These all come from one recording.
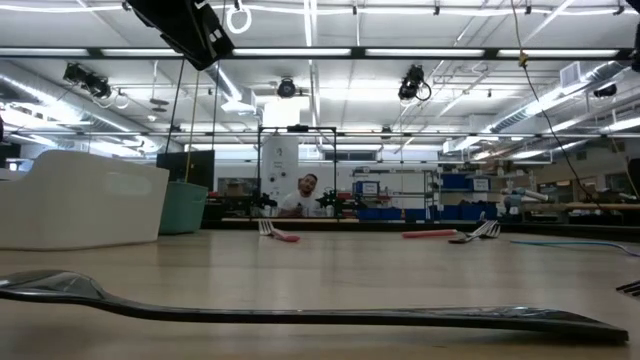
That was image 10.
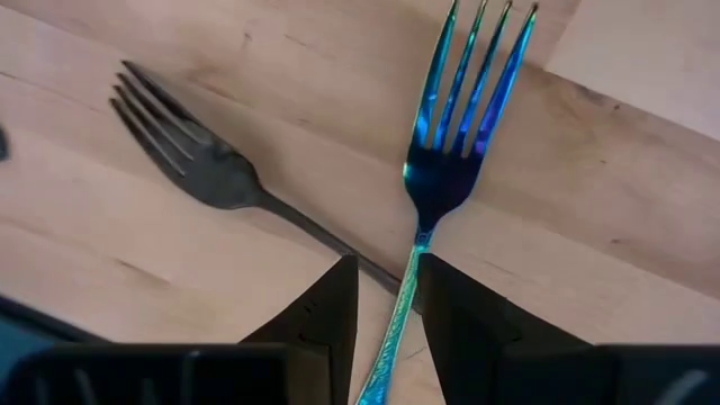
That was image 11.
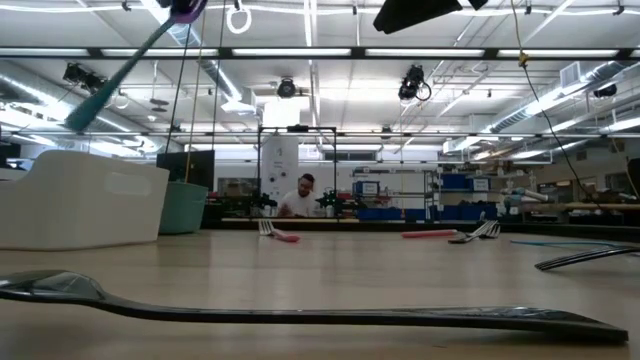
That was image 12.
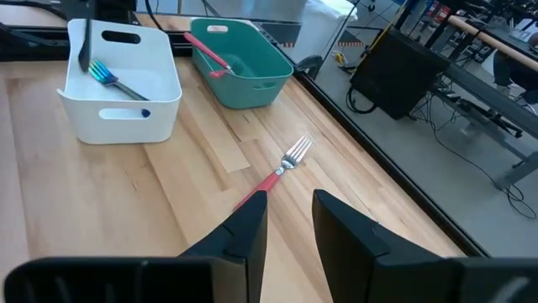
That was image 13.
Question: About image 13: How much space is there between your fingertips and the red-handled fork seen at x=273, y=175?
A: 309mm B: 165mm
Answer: A

